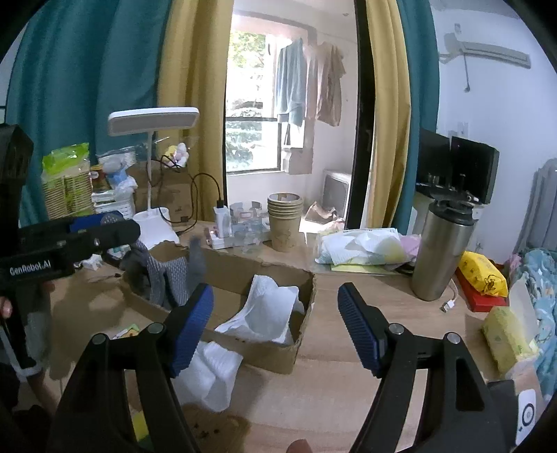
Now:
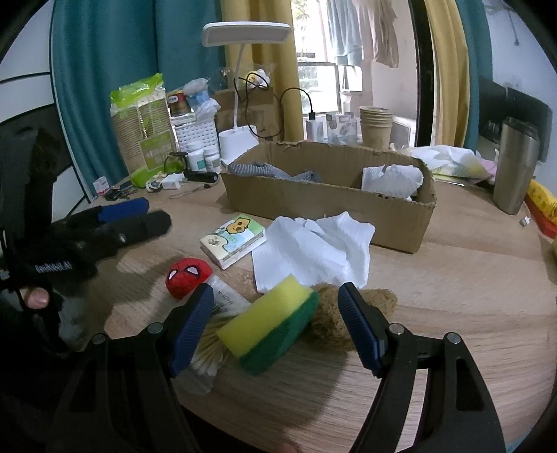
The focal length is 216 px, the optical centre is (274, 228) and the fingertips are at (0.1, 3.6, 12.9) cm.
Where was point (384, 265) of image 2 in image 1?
[254, 385]
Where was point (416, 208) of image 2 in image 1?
[276, 350]
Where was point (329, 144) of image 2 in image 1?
[219, 251]
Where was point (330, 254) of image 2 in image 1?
[196, 379]
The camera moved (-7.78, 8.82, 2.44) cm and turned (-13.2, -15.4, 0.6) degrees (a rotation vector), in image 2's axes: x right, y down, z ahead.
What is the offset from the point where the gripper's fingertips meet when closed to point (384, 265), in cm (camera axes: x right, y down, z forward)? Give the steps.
In image 1: (254, 385)
Lens distortion: too large to triangulate
Estimated depth ≈ 19.9 cm
Right of the camera ≈ 11.3 cm
Down from the camera ≈ 3.9 cm
From the fingertips = (right, down, depth) − fingertips = (11.3, 3.9, 19.9) − (0.1, 3.6, 12.9) = (11.2, 0.3, 7.0) cm
Would closing now pinch that exact spot? no
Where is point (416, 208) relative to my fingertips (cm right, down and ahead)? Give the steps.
In image 1: (276, 350)
Lens distortion: too large to triangulate
Estimated depth ≈ 16.6 cm
Right of the camera ≈ 13.0 cm
Down from the camera ≈ -1.8 cm
From the fingertips = (right, down, depth) − fingertips = (13.0, -1.8, 16.6) − (0.1, 3.6, 12.9) = (12.9, -5.4, 3.7) cm
Would closing now pinch that exact spot? no
